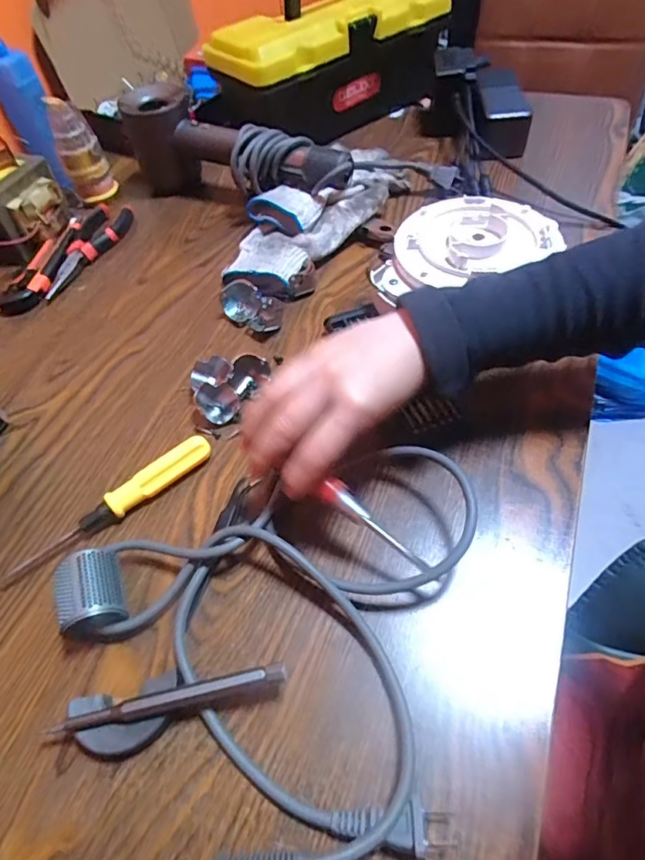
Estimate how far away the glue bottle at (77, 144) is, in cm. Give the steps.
Edges: (51, 96), (104, 202)
True size ~ 13.9 cm
Apparent size = sqrt((104 - 51)**2 + (202 - 96)**2) = 119 px
Focal length ~ 510 px
Distance = focal length * true size / apparent size = 510 * 13.9 / 119 = 59.6 cm
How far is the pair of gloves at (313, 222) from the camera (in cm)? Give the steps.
Edges: (223, 282), (407, 181)
True size ~ 22.9 cm
Apparent size = sqrt((407 - 223)**2 + (282 - 181)**2) = 210 px
Distance = focal length * true size / apparent size = 510 * 22.9 / 210 = 55.6 cm
